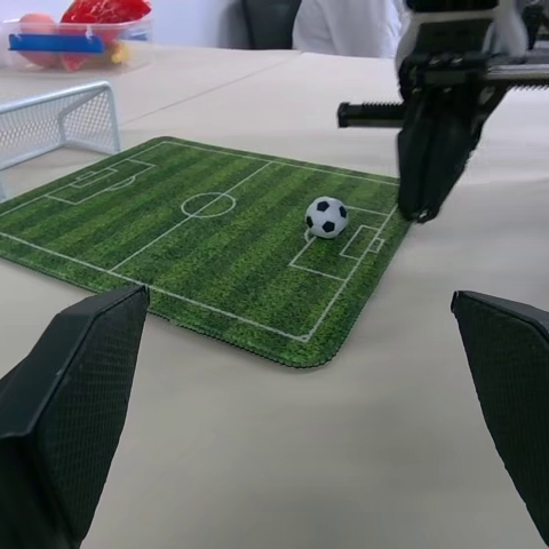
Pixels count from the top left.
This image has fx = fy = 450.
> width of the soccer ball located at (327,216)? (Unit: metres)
0.022 metres
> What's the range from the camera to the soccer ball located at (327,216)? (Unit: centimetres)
24.4 centimetres
